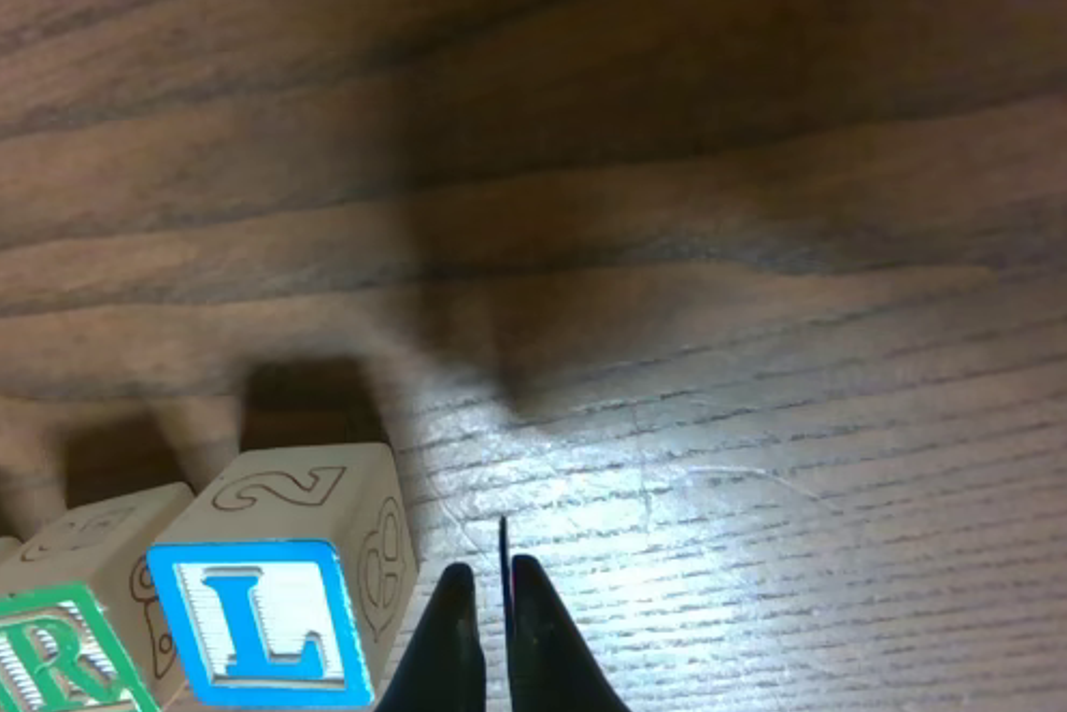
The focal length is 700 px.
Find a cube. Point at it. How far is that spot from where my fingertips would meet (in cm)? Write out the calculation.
Where the fingertips would meet: pixel (473, 622), depth: about 9.5 cm
Cube: pixel (282, 560), depth: about 9.8 cm
Forward = object depth - fingertip depth = 9.8 - 9.5 = 0.3 cm
Right of the fingertips: about -2.7 cm
Down from the fingertips: about -0.8 cm
Total distance = sqrt(forward^2 + right^2 + down^2) = sqrt(0.3^2 + (-2.7)^2 + (-0.8)^2) = 2.8 cm
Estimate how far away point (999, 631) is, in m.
0.117
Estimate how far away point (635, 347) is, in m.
0.110
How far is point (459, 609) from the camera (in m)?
0.079
